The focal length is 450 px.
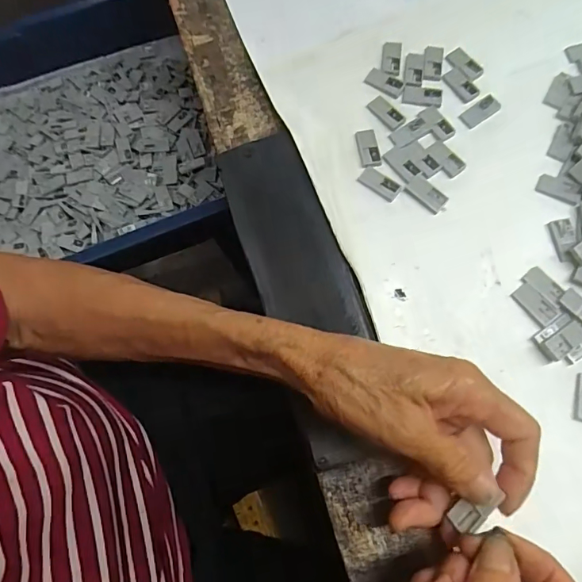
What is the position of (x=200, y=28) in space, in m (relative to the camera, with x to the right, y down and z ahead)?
(-0.070, -0.204, 0.354)

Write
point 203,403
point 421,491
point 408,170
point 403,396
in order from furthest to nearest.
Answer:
point 203,403, point 408,170, point 421,491, point 403,396

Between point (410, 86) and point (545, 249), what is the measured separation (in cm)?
15.1

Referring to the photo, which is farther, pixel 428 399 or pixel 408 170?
pixel 408 170

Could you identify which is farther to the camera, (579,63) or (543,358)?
(579,63)

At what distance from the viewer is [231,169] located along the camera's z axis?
30.5cm

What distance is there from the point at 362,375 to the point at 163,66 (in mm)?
514

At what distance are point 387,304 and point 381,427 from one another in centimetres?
9.9

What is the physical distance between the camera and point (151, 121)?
0.512 metres

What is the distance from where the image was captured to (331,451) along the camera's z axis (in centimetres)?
25.3

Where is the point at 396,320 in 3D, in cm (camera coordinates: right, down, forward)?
(6.7, 1.9, 27.5)

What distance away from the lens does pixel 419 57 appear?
1.068ft

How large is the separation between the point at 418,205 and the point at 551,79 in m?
0.147

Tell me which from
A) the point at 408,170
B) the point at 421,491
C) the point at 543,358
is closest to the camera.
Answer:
the point at 421,491

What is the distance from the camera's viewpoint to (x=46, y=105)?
561mm

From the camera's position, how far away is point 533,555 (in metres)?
0.182

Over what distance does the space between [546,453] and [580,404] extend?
3.6 cm

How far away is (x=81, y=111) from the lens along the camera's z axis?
1.748 ft

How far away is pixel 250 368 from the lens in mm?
237

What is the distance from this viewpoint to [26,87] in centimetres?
57.1

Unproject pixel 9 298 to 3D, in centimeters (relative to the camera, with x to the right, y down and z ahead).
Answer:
(-15.4, 0.4, 26.2)

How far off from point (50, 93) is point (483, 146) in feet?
1.681

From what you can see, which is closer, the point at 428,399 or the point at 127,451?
the point at 428,399
